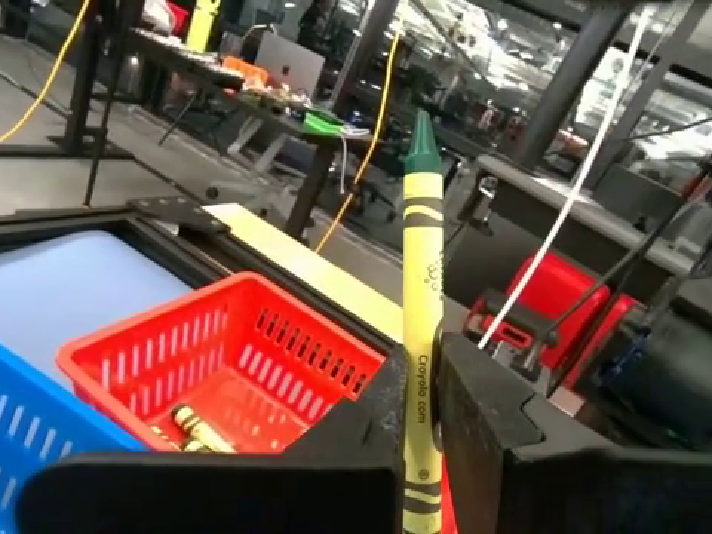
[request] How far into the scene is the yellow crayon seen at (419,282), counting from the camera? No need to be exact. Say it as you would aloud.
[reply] ten centimetres
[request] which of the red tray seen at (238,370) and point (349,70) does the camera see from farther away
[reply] point (349,70)
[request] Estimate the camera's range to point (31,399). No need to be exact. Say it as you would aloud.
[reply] sixteen centimetres
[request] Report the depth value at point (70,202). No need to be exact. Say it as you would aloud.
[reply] two hundred one centimetres
